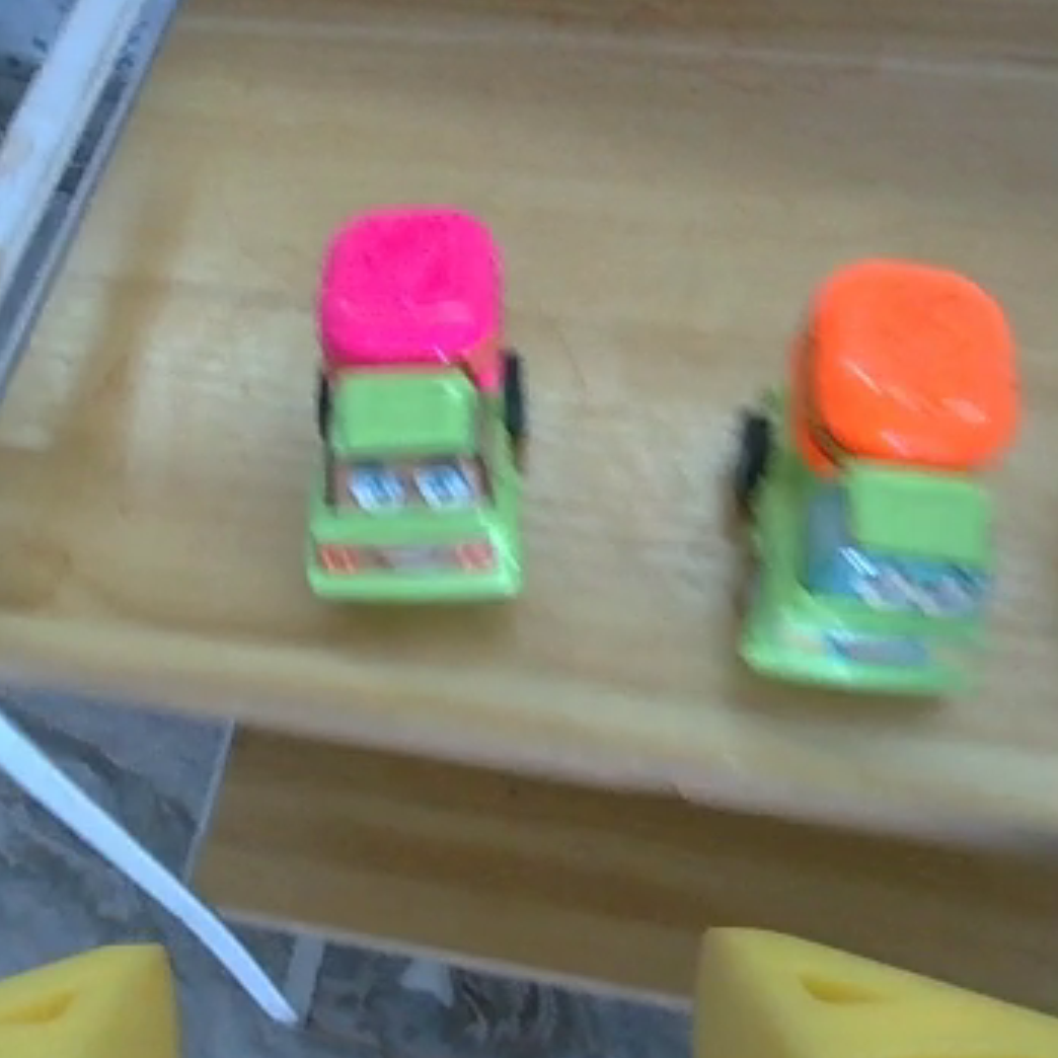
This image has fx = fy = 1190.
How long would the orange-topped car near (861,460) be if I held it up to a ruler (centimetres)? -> around 5.6 centimetres
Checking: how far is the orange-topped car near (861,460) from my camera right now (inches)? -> around 5.8 inches
